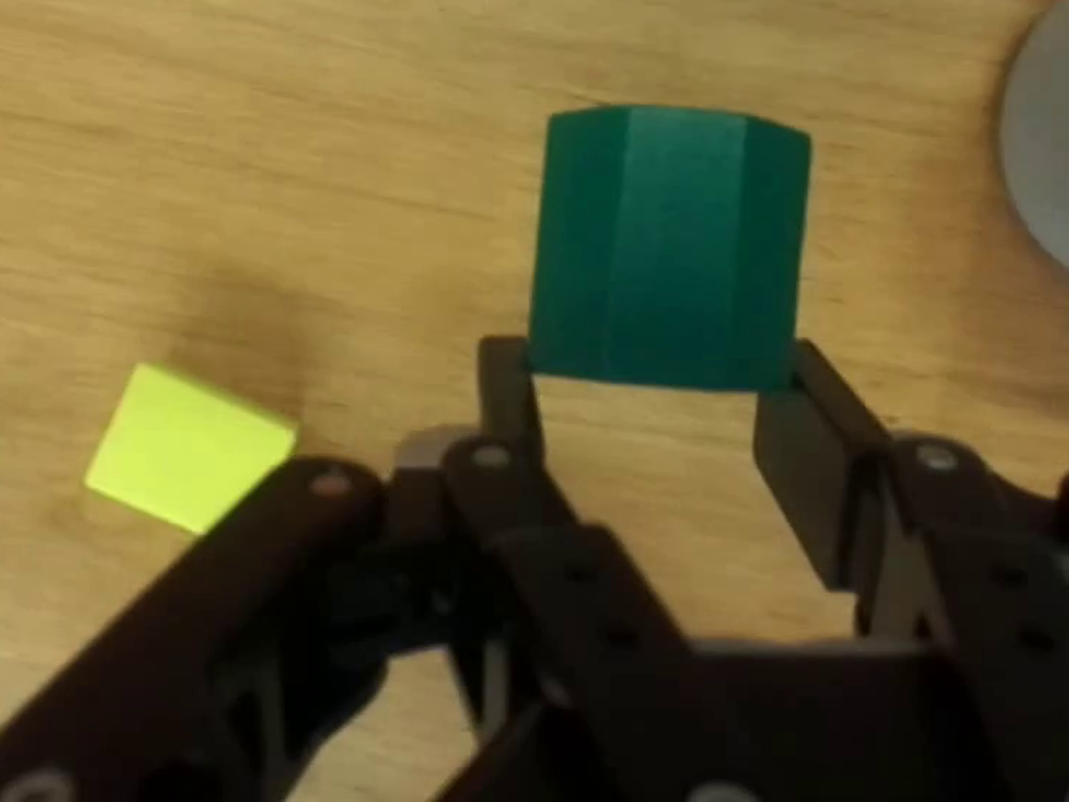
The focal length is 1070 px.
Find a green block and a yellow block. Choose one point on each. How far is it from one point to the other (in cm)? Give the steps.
Green block: pixel (676, 182), depth ≈ 14.9 cm
Yellow block: pixel (192, 443), depth ≈ 20.9 cm
Difference in the image plane ≈ 9.4 cm
Depth difference = 20.9 − 14.9 = 6.0 cm
Distance = √(difference in the image plane² + depth difference²) = √(9.4² + 6.0²) = 11.2 cm
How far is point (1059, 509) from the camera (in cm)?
12.0
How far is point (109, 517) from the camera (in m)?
0.24
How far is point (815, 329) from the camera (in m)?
0.24
